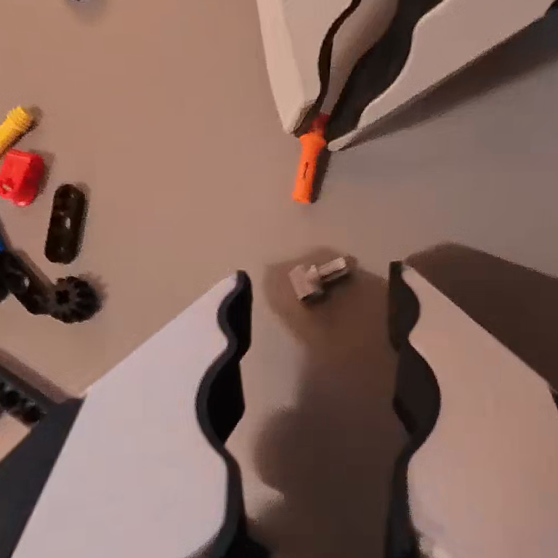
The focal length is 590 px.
Tell me if the point at (551, 464) is farther away than the point at (274, 466). Return a boolean.
false
Let me know the depth of the point at (349, 302). Measure in m. Tell me briefly.
The point at (349, 302) sits 0.158 m from the camera.
Going by depth from the camera, is the point at (12, 158) the nearer one relative to the point at (383, 506)? Return a boolean.
false
Guess how far the point at (401, 488) is from the lens. Measure in m. Tell me briefly.
The point at (401, 488) is at a depth of 0.074 m.
camera to the point at (449, 552) distance pls
Measure in m. Answer in a sentence.
The camera's distance to the point at (449, 552) comes out to 0.064 m.
what's the real distance the point at (449, 552) to the point at (401, 488)
Measure in m. Answer in a sentence.
The vector from the point at (449, 552) to the point at (401, 488) has a length of 0.011 m.
